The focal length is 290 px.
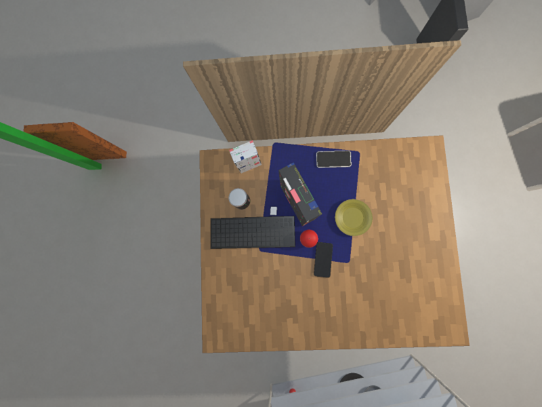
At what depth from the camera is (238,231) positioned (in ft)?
4.025

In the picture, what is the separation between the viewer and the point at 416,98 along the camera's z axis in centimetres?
202.5

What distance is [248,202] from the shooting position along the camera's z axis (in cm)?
120.4

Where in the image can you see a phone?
[333, 159]

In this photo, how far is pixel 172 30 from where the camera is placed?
2.195 metres

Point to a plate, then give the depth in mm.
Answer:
(353, 217), 1221 mm

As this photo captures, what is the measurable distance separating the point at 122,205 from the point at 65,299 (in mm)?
737

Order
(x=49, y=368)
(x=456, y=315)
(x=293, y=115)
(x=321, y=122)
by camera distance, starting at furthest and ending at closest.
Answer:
(x=49, y=368)
(x=321, y=122)
(x=293, y=115)
(x=456, y=315)

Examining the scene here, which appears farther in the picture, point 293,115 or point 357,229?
point 293,115

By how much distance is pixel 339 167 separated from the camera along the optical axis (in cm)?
125.3

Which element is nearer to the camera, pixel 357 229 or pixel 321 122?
pixel 357 229

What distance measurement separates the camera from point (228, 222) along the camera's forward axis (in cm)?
123.4

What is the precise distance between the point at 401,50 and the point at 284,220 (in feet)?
2.632

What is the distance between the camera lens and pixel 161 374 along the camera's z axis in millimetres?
1887

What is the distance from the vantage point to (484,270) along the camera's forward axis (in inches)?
73.20

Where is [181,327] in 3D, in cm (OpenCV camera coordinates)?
(-58.5, 81.7, 191.7)

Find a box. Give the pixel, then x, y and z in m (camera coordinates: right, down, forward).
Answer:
(245, 157), at (-0.097, -0.177, 1.110)

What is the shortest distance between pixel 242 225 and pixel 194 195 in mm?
906

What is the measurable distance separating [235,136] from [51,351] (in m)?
1.890

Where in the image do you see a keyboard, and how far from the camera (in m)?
(252, 232), 1.226 m

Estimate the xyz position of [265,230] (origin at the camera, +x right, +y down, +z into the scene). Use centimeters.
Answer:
(-2.4, 11.2, 122.1)
